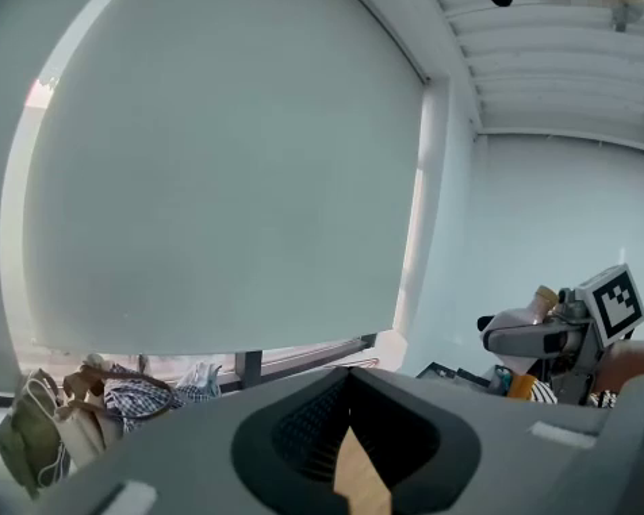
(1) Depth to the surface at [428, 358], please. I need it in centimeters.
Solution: It's about 162.4 cm away.
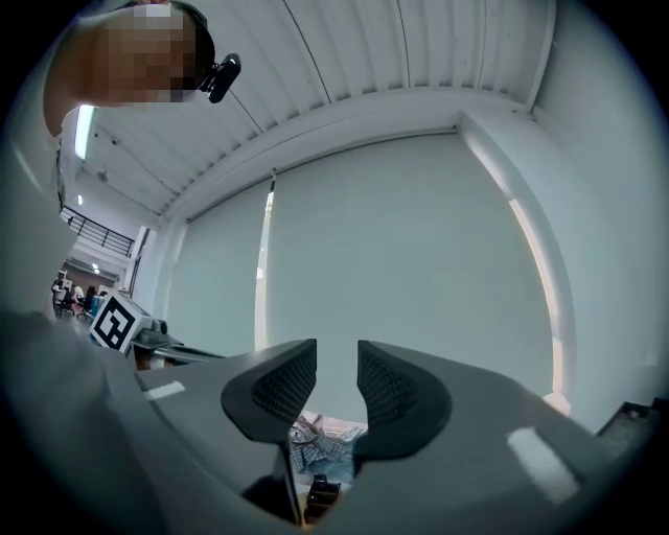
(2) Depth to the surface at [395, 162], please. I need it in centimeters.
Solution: It's about 100.9 cm away.
